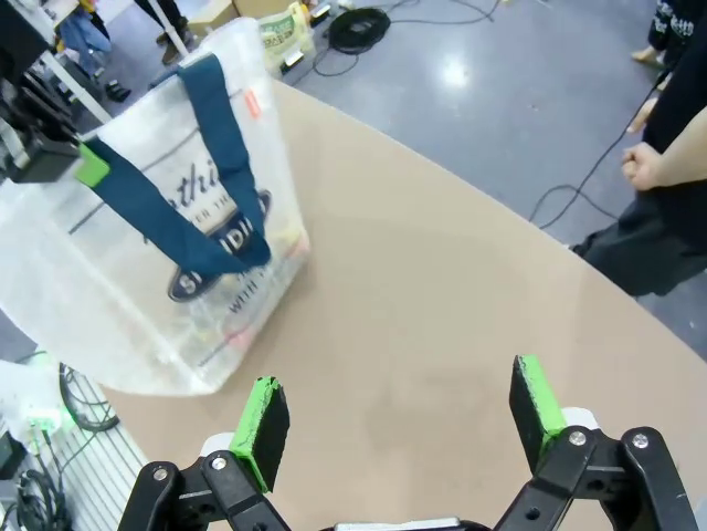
pixel (39,457)/pixel (383,409) closer to camera - Pixel (383,409).
pixel (502,340) depth estimate - 46 cm.
depth order pixel (512,175) vs pixel (538,405) - farther - Pixel (512,175).
